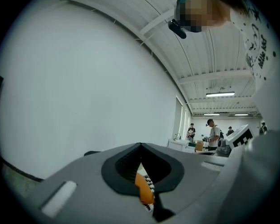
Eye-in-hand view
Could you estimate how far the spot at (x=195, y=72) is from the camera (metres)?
about 1.49 m
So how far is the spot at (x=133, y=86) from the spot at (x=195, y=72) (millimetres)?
about 2018 mm
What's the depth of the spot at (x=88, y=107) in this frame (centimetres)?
about 60 cm
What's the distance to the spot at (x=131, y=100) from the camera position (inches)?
about 38 in
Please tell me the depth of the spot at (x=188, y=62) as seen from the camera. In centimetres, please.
about 130 cm
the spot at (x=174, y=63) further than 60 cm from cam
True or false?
true
